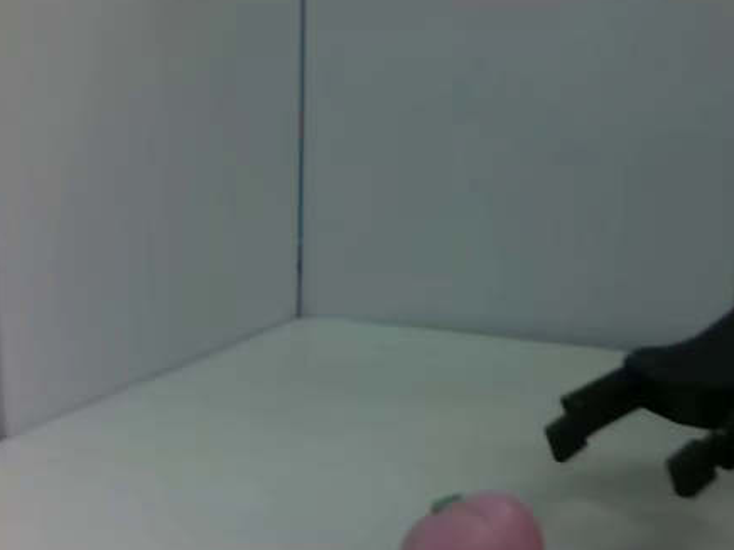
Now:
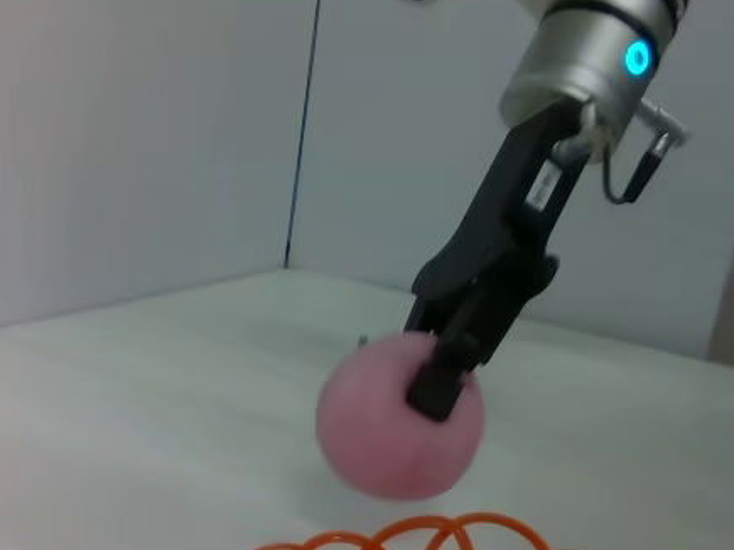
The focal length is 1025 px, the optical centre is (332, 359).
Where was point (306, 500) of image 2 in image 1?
out of view
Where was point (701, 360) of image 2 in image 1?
hidden
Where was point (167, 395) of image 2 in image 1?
[208, 476]
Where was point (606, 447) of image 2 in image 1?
[643, 470]
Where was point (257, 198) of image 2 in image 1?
[260, 248]
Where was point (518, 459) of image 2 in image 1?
[560, 497]
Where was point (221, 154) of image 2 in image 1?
[222, 213]
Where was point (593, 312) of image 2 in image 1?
[606, 318]
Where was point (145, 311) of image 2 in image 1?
[169, 381]
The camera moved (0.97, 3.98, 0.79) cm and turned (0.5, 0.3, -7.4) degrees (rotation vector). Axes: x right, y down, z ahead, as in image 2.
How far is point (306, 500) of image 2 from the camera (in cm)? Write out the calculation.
Match in image 1: out of view, so can't triangulate
Estimated depth ≈ 44.8 cm
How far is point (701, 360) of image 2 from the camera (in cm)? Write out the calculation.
Match in image 1: hidden, so can't triangulate
Estimated depth ≈ 80.8 cm
